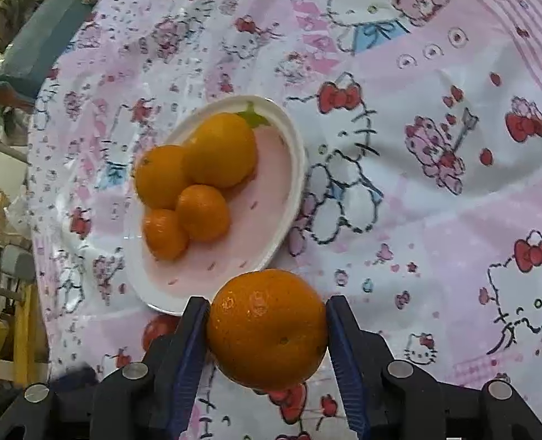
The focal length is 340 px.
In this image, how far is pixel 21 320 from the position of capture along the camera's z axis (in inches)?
47.30

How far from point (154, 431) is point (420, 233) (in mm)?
174

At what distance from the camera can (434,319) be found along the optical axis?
0.533ft

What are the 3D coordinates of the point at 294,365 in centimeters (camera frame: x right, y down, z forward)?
(0.8, 4.6, 10.3)

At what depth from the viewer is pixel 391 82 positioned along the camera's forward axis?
0.219 meters

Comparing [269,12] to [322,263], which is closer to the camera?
[322,263]

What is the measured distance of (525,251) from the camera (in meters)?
0.146

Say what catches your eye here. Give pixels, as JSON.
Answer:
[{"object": "red tomato", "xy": [159, 330]}]

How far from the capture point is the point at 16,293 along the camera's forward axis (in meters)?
1.220

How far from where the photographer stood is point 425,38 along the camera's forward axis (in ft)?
0.696

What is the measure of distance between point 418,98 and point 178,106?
257 mm

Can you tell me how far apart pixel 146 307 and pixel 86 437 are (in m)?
0.234

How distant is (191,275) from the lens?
27.8 cm

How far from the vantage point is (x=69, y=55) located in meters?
0.480

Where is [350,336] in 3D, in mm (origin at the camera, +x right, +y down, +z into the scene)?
(23, 34, 94)

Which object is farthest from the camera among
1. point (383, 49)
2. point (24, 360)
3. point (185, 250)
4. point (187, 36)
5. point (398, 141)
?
point (24, 360)

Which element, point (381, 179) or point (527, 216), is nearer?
point (527, 216)

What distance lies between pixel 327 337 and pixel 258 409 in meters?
0.128
